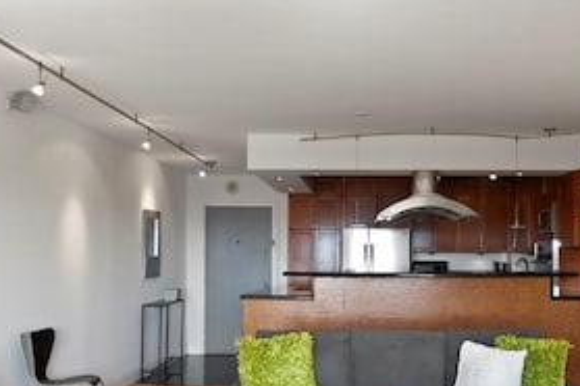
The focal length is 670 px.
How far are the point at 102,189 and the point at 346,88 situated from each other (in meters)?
3.12

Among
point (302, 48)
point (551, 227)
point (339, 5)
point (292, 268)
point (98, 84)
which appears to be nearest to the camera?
point (339, 5)

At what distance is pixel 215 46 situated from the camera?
3883mm

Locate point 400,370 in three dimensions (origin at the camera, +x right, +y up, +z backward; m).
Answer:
(0.73, -1.17, -4.31)

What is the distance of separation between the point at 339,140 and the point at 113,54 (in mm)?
2909

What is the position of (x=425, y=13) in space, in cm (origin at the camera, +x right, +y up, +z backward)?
(65, 85, -324)

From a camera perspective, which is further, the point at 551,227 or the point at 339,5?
the point at 551,227

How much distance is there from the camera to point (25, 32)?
3.76 metres

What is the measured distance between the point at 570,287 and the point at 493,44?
424 cm

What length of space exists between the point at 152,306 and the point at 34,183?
300 cm

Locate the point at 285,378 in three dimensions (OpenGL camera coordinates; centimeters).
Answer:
(-2, -113, -405)

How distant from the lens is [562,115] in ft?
17.5

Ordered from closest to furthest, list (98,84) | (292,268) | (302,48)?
(302,48)
(98,84)
(292,268)

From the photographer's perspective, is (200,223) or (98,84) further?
(200,223)

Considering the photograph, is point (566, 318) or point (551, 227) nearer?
point (566, 318)

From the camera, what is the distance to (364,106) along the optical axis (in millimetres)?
5278

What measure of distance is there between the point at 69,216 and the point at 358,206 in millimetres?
3644

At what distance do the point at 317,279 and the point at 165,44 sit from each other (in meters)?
2.55

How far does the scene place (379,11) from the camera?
3.24 m

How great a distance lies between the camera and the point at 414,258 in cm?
832

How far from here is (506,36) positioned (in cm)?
351

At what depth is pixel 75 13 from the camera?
11.3 feet

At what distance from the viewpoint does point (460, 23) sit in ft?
11.0
